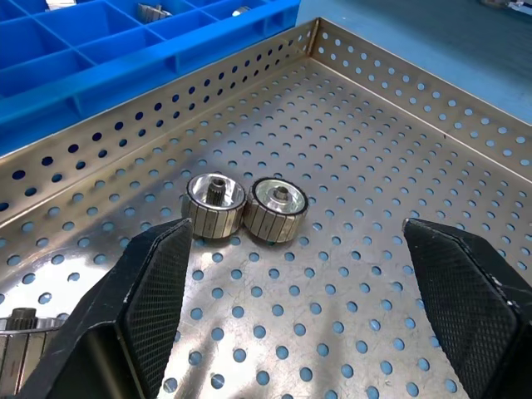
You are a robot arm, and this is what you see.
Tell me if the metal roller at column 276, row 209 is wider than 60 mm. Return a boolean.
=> false
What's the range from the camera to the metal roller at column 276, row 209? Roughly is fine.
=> About 7 in.
